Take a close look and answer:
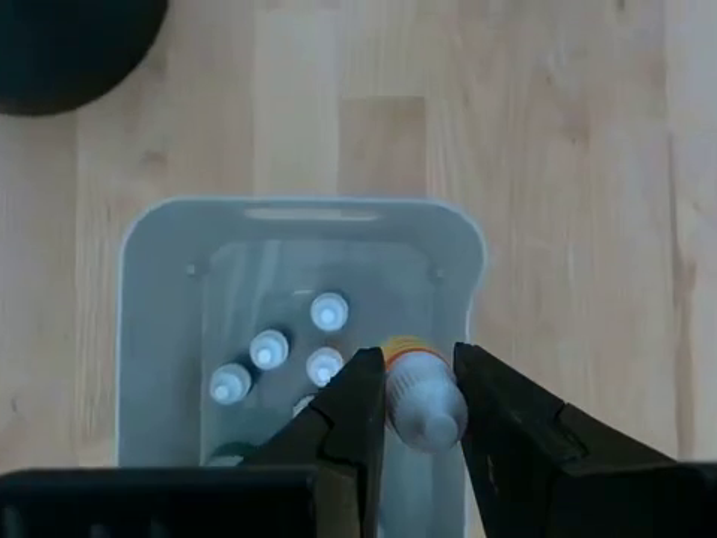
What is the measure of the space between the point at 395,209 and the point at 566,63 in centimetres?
15.5

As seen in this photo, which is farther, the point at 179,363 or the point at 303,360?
the point at 303,360

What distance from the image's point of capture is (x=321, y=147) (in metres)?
0.260

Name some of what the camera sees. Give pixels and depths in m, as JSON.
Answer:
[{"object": "orange-labelled white-capped food coloring bottle", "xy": [421, 395], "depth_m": 0.088}]

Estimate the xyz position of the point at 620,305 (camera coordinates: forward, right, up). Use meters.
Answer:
(0.261, 0.144, -0.020)

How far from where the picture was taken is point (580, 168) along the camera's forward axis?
263 millimetres

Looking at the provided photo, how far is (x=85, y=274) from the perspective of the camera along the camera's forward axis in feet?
0.836

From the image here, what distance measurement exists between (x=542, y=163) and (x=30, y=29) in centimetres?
26.4

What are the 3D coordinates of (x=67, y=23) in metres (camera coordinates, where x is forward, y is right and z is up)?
(0.232, -0.138, 0.117)

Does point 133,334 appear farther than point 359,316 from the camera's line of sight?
No

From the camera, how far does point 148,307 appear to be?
196mm

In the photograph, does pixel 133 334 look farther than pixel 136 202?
No

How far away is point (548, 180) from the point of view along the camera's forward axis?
262 mm

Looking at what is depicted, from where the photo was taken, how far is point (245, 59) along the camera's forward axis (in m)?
0.261

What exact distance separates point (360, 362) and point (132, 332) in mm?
125

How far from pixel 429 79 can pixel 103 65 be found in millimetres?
165

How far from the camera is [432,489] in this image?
25.3 cm

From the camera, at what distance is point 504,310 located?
25.9cm
